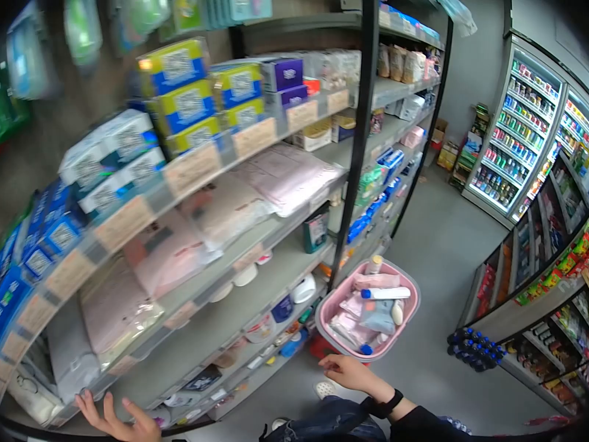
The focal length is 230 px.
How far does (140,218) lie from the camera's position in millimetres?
167

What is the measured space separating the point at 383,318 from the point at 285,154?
0.657 m

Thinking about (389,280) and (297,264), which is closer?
(297,264)

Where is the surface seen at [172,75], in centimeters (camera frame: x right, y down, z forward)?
(-9.7, -11.9, 13.6)

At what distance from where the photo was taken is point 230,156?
221mm

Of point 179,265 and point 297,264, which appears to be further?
point 297,264

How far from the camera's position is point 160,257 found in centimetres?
28.9

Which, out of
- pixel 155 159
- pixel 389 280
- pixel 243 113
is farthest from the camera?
pixel 389 280

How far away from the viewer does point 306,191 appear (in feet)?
1.317

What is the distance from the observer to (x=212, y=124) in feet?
0.632

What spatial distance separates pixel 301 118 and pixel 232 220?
18.5 cm

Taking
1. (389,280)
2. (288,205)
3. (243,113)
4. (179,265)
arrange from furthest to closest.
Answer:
(389,280) → (288,205) → (179,265) → (243,113)

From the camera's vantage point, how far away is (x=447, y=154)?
2.401 metres

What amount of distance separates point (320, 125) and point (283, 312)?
1.858ft

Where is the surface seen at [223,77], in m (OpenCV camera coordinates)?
(-0.064, -0.134, 0.172)

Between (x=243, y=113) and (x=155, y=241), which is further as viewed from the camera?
(x=155, y=241)

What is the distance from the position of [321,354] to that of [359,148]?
1.197 meters

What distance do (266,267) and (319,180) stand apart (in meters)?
0.277

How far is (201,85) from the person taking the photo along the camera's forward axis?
16.2 cm

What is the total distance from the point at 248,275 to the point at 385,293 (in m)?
0.535

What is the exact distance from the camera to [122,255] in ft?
0.992

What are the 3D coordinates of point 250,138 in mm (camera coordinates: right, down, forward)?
(-46, -87, 224)

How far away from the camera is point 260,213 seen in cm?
37.1
